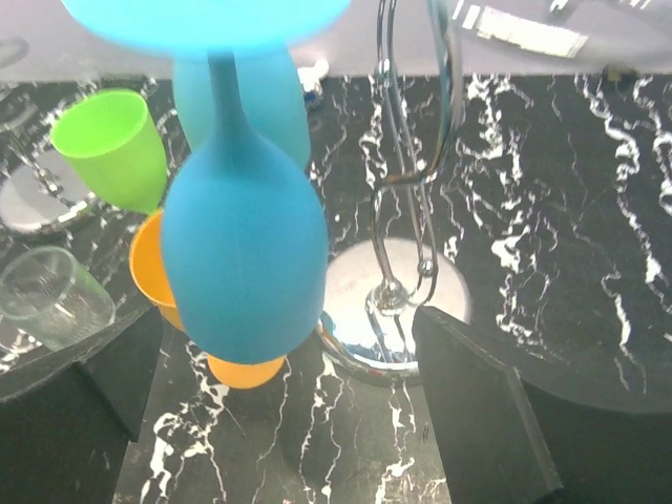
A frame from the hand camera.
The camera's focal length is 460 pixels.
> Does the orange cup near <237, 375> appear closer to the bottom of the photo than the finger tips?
yes
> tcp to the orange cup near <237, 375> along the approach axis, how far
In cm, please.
9.7
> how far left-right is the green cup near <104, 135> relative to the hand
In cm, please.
16.1 to the left
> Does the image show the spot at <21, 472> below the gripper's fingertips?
yes
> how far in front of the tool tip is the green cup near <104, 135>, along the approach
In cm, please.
27.1
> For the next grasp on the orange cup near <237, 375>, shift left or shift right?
left
